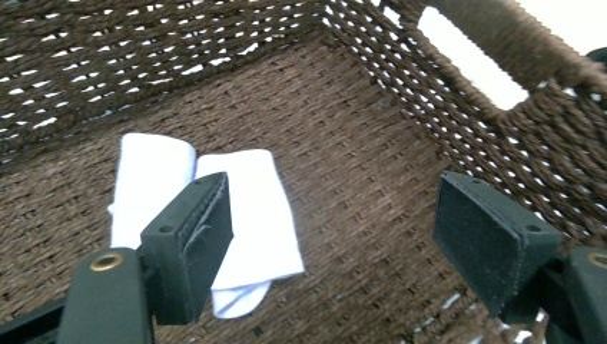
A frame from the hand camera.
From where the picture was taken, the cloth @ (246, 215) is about 0.19 m away.
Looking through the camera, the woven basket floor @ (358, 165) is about 0.24 m away.
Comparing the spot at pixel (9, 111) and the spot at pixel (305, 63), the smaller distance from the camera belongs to the spot at pixel (9, 111).
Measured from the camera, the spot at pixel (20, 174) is 0.20 m away.
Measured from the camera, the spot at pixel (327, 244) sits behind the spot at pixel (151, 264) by 0.14 m.
